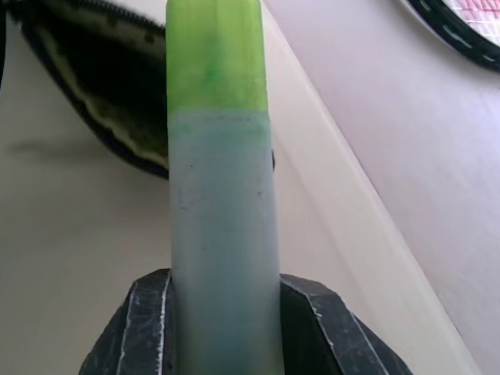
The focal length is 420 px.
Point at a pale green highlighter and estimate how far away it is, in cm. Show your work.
Location: (223, 203)
Edges: (172, 225), (275, 220)
Apparent size = sqrt((275 - 172)^2 + (225 - 220)^2) = 103 px
Real size ≈ 2.2 cm
Distance = focal length * real size / apparent size = 420 * 2.2 / 103 = 9.0 cm
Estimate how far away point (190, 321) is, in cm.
8.4
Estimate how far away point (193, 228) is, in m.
0.09
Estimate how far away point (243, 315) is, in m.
0.08
